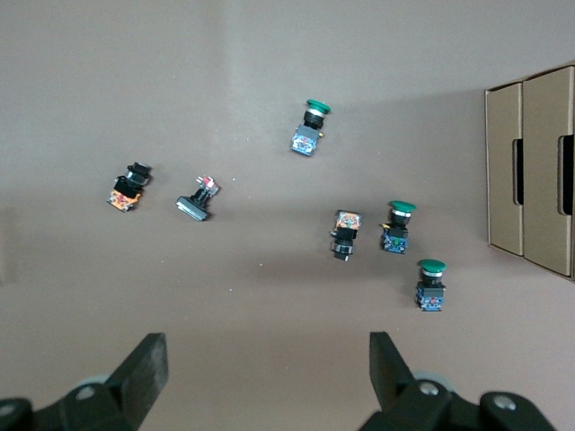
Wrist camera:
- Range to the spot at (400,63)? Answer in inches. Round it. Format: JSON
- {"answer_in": 20}
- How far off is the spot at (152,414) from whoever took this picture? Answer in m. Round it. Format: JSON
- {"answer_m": 0.62}
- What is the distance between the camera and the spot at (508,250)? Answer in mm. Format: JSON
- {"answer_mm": 503}
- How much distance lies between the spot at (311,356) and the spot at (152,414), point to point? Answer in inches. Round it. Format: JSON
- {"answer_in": 12}
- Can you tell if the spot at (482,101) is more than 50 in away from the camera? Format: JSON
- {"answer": false}
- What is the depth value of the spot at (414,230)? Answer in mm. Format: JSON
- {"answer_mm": 558}
